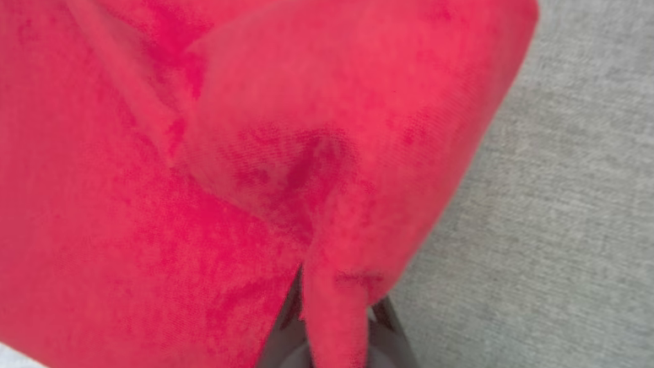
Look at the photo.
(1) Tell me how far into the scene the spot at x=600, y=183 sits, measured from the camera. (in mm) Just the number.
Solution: 111
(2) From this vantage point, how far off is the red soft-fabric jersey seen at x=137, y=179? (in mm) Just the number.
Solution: 151
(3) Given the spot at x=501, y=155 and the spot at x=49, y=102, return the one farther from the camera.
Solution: spot at x=49, y=102
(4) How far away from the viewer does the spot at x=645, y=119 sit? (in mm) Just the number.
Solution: 110
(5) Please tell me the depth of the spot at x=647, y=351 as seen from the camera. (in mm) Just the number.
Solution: 101
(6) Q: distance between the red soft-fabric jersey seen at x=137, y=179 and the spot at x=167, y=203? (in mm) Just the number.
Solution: 16
